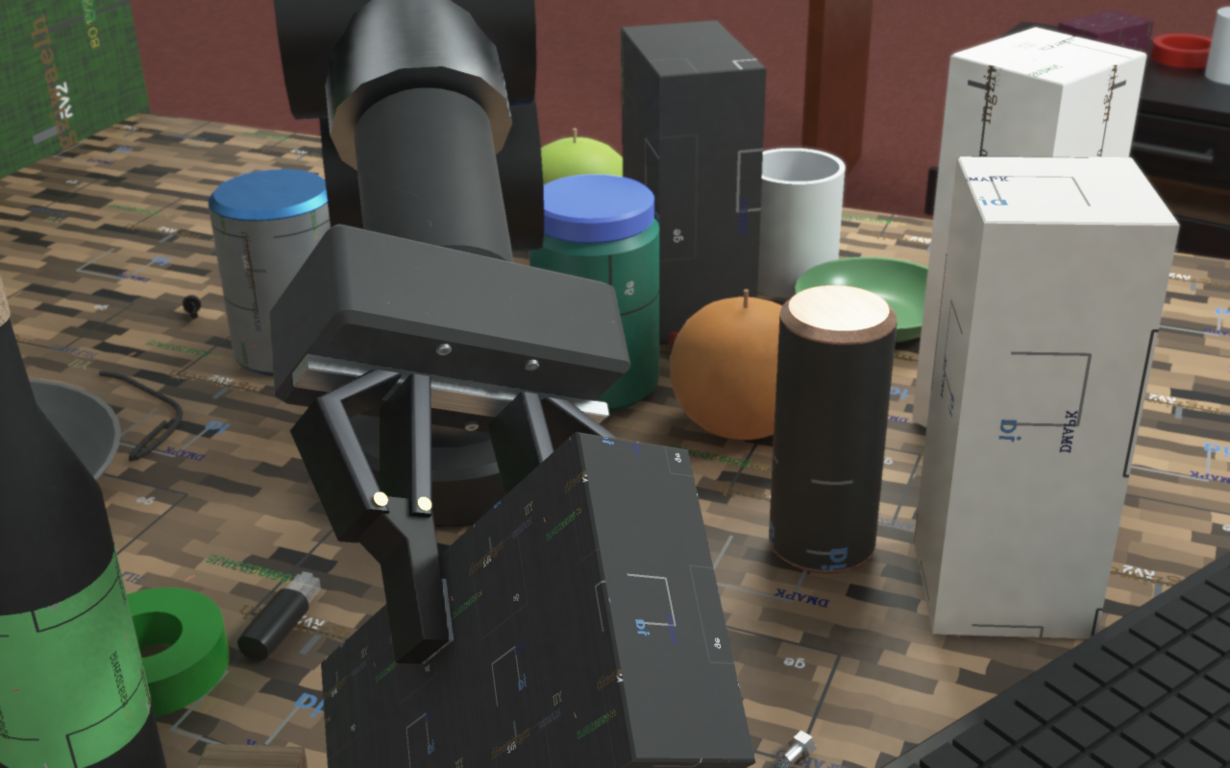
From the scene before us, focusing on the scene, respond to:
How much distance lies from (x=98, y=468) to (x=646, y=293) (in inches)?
12.18

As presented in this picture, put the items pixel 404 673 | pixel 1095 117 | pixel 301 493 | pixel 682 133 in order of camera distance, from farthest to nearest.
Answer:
pixel 682 133 → pixel 301 493 → pixel 1095 117 → pixel 404 673

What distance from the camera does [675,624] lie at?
14.55 inches

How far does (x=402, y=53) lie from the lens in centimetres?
52.0

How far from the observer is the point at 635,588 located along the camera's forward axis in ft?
1.208

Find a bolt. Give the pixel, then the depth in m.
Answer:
[191,305], 0.933 m

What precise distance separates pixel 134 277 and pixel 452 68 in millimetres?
549

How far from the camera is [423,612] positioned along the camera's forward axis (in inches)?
16.66

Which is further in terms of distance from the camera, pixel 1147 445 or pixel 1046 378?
pixel 1147 445

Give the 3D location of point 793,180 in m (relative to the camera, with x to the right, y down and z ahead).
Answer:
(0.124, -0.142, 0.973)

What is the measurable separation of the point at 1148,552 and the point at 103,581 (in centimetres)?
48.8

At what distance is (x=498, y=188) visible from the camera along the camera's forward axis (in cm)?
52.2

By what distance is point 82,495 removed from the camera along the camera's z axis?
0.492 meters

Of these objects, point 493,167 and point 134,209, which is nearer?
point 493,167

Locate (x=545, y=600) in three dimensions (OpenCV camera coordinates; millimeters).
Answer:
(-19, 60, 386)

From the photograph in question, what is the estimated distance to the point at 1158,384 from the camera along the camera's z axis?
84.1 cm

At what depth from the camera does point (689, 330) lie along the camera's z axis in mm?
771

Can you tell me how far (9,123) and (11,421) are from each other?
2.583ft
